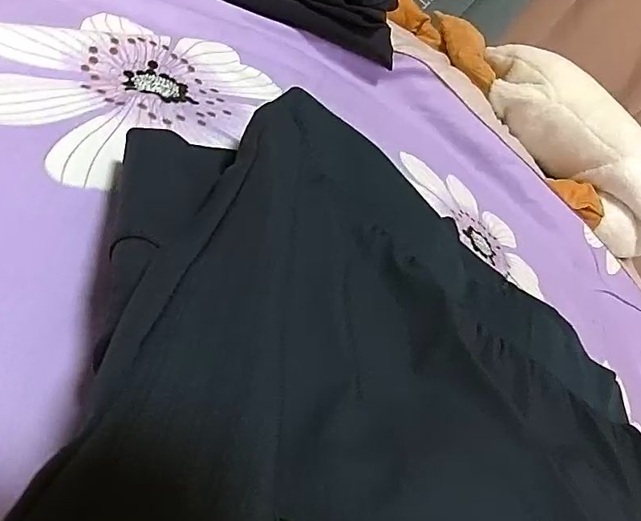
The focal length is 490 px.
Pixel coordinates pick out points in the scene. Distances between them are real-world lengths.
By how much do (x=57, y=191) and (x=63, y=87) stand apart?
0.096 metres

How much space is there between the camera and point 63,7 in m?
0.312

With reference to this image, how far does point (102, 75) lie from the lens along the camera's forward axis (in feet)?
0.933

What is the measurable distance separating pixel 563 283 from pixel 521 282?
183mm

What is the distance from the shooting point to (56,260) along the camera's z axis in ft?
0.569

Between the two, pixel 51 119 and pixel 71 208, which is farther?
pixel 51 119

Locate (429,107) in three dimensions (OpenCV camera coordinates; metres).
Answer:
(0.146, -0.203, 0.622)

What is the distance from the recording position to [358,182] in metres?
0.301

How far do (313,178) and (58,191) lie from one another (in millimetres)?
135

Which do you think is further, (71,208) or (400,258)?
(400,258)

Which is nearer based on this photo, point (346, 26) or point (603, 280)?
point (346, 26)

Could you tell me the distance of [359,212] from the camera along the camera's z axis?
0.288m

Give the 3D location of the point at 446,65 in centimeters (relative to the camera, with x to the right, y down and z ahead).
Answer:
(19.4, -29.4, 68.5)

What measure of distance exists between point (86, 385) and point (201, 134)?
19.3cm

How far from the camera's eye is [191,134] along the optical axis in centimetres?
29.2

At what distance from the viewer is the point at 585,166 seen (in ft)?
2.519

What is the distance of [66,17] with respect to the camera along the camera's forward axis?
30.4cm

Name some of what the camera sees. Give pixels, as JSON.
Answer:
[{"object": "large dark navy garment", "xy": [354, 349]}]
